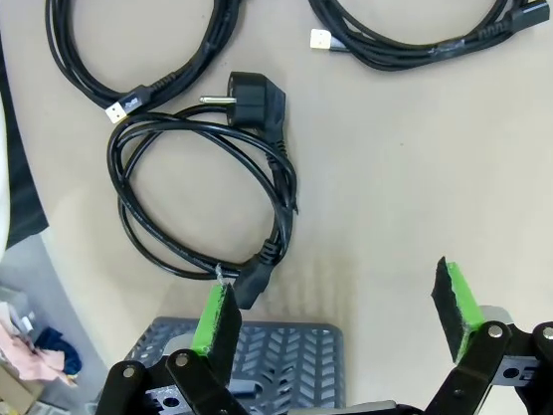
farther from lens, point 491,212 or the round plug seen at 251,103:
point 491,212
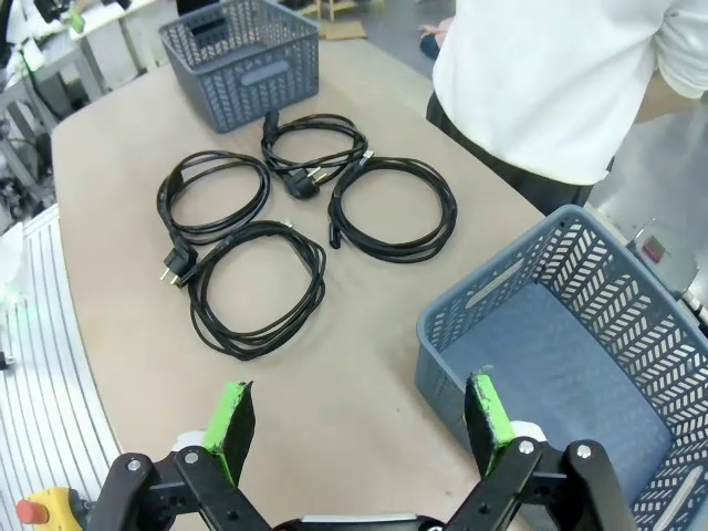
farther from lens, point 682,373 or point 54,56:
point 54,56
